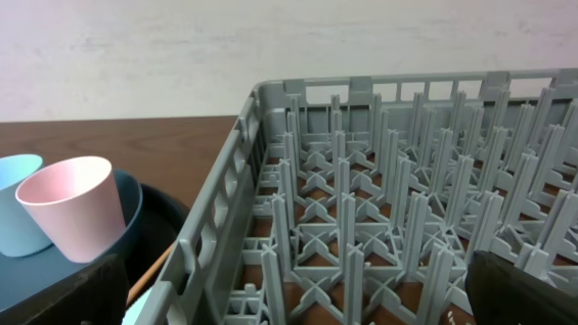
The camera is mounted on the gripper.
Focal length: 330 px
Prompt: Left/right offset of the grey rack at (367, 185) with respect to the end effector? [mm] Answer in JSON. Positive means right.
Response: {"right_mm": 79}

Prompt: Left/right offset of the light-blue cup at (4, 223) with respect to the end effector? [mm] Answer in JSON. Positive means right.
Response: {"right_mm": -274}

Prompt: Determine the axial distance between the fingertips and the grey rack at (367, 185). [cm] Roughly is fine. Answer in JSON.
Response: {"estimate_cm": 27}

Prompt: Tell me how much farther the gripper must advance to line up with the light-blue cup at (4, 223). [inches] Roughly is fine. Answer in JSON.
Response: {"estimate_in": 7}

